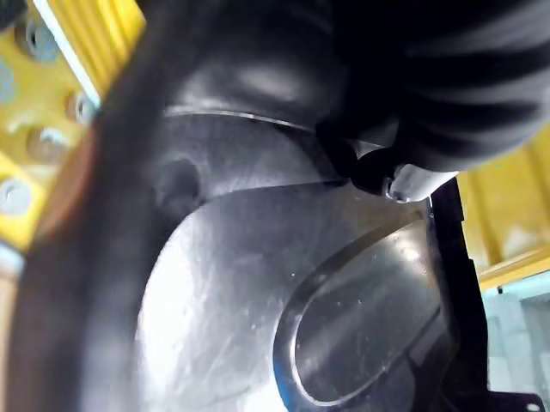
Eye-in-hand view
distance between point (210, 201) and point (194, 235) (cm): 1
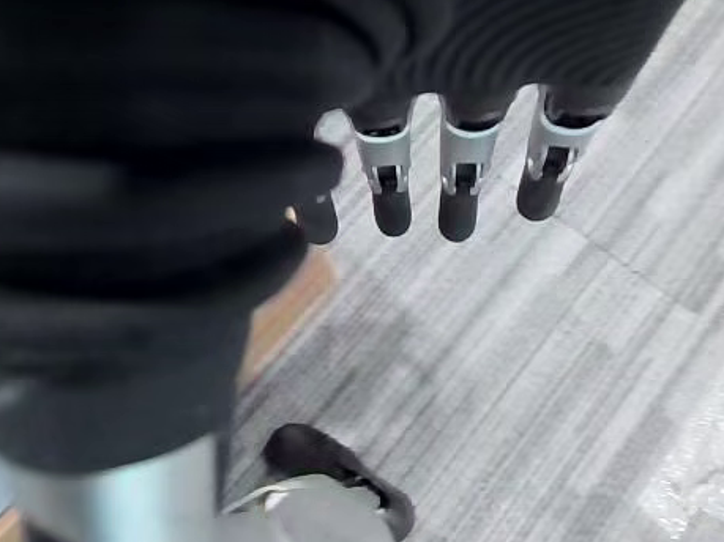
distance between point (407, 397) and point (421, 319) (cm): 10
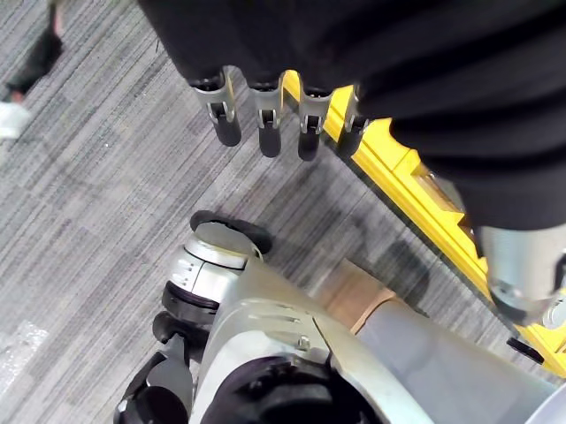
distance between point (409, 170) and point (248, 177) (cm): 33
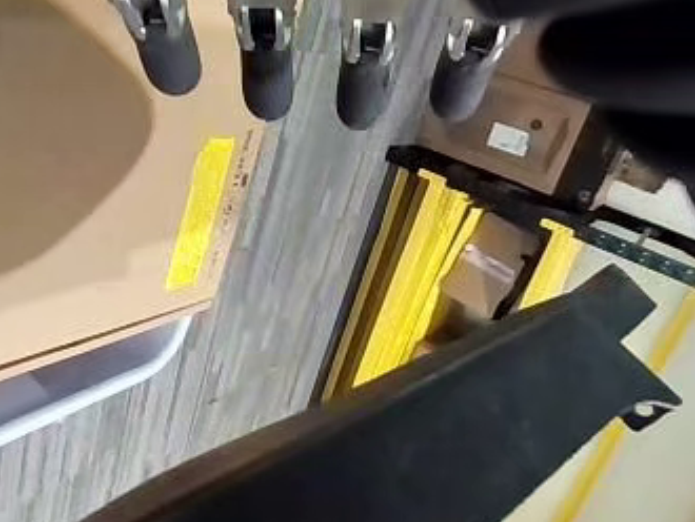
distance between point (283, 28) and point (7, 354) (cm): 26
